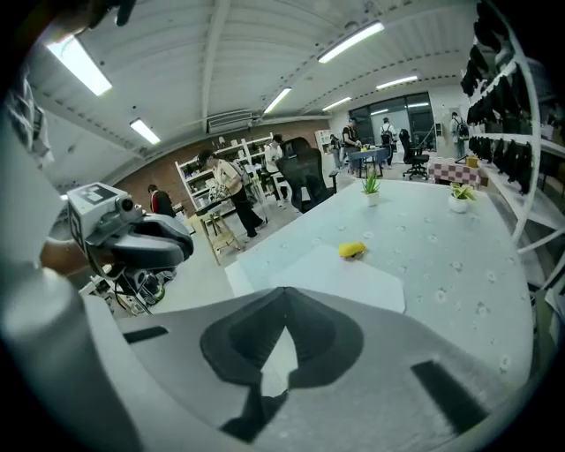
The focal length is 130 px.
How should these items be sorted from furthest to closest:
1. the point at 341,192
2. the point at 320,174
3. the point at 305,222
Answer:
the point at 320,174 > the point at 341,192 > the point at 305,222

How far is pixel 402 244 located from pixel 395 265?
0.062 m

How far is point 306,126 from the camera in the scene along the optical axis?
15.631 feet

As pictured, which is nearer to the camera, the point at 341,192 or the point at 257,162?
the point at 341,192

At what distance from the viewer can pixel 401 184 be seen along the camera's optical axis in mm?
463

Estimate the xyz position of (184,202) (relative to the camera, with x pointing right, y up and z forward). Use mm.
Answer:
(-3179, 610, 3656)

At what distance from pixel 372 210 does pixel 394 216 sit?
7.5cm

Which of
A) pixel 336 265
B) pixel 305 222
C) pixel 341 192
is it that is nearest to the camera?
pixel 336 265

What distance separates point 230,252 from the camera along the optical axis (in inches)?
76.03

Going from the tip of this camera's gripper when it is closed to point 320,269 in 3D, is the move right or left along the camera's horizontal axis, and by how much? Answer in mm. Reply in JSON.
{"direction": "right", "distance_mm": 80}

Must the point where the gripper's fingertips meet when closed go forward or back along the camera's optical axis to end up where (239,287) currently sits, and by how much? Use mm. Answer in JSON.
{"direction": "forward", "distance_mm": 160}

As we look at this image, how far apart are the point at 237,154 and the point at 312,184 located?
3460 millimetres

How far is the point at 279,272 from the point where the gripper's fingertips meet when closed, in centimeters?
18.1

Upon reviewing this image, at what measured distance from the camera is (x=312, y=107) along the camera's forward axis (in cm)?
405.7

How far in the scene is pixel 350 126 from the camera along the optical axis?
110.50 inches

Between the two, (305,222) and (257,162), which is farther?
(257,162)

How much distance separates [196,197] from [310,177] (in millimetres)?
3486

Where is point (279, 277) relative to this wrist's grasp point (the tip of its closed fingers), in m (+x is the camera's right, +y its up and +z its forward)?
(-0.003, -0.064, 0.157)

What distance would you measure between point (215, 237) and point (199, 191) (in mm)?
2325

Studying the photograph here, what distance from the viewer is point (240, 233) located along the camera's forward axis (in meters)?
2.473

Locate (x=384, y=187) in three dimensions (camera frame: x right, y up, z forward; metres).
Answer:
(0.443, 0.150, 0.493)

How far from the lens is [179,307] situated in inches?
44.48

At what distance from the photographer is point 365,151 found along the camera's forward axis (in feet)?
9.092

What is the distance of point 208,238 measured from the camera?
5.420 ft

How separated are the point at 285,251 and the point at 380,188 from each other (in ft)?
1.644

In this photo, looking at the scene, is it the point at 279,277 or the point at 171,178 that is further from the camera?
the point at 171,178

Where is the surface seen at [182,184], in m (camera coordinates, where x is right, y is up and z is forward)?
(-3.223, 1.163, 3.518)
